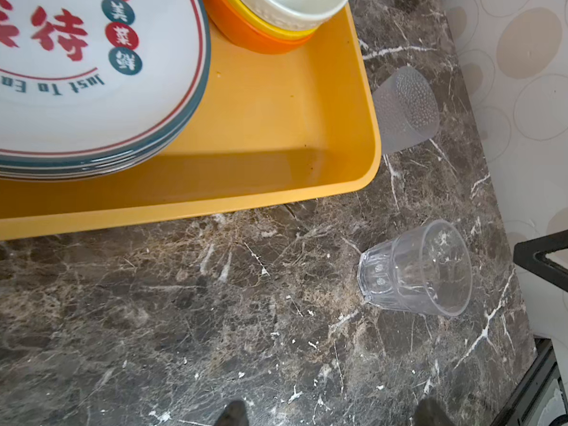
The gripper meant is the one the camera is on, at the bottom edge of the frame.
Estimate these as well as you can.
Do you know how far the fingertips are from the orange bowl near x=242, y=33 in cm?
26.0 cm
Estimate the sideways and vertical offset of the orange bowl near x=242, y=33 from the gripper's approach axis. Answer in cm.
left by 6.6 cm and up by 10.9 cm
